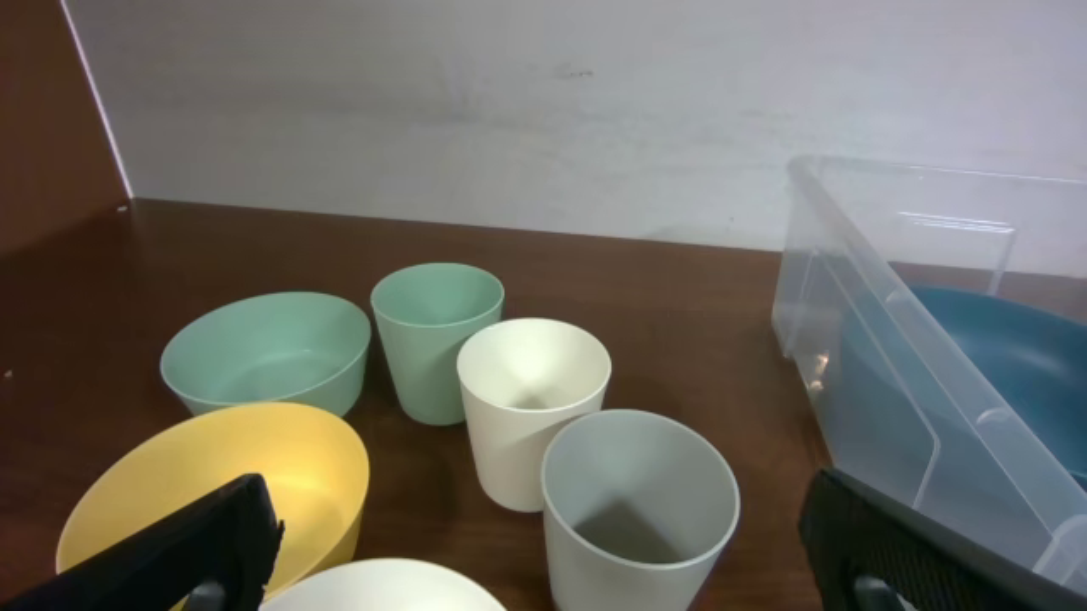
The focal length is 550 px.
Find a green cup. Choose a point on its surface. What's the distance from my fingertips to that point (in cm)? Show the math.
Where the fingertips would meet: at (540, 501), depth: about 9.5 cm
Green cup: at (435, 299), depth: about 37.2 cm
Ahead = object depth - fingertip depth = 37.2 - 9.5 = 27.7 cm
Right of the fingertips: about -7.3 cm
Down from the fingertips: about -3.9 cm
Straight-line distance = sqrt(ahead^2 + right^2 + down^2) = sqrt(27.7^2 + (-7.3)^2 + (-3.9)^2) = 28.9 cm
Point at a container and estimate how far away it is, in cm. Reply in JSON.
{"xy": [901, 228], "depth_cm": 44.0}
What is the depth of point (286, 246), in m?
0.566
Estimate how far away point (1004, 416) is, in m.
0.165
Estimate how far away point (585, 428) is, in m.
0.240
